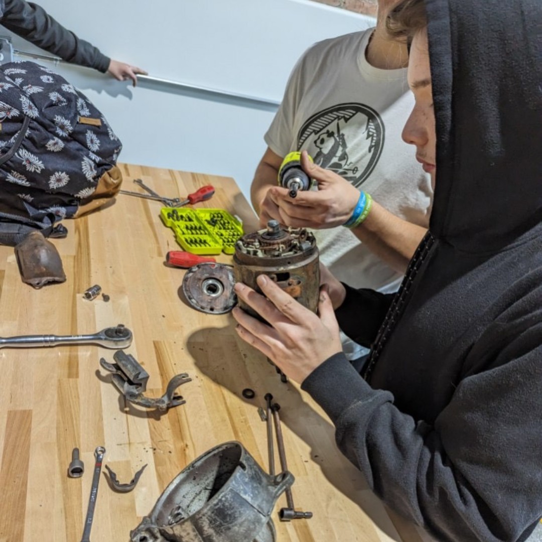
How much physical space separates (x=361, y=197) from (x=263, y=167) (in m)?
0.57

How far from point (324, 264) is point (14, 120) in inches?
36.9

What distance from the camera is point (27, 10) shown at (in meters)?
1.76

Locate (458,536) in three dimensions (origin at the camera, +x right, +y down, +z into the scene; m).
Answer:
(0.27, 0.38, 0.72)

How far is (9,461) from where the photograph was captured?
2.60 feet

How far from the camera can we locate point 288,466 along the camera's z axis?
892 mm

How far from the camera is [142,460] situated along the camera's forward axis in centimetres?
85

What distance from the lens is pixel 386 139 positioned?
1.26 meters

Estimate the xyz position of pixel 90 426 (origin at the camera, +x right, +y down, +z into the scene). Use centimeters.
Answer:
(-32, 28, 89)

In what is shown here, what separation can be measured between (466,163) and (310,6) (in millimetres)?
1835

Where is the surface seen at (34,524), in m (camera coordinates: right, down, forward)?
(-0.34, 0.37, 0.72)

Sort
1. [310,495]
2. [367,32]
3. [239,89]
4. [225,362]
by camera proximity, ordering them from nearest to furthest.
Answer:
[310,495] → [225,362] → [367,32] → [239,89]

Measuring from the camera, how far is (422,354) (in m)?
0.85

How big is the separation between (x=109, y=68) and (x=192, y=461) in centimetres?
182

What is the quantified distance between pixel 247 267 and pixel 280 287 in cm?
7

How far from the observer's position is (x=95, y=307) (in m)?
1.20

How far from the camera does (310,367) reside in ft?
2.79

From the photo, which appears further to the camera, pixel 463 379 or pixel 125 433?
pixel 125 433

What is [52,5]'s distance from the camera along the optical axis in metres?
1.92

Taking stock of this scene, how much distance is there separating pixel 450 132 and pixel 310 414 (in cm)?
61

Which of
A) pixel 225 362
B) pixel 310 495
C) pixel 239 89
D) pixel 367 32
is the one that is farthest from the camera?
pixel 239 89

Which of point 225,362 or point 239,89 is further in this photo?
point 239,89

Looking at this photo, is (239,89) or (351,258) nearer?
(351,258)
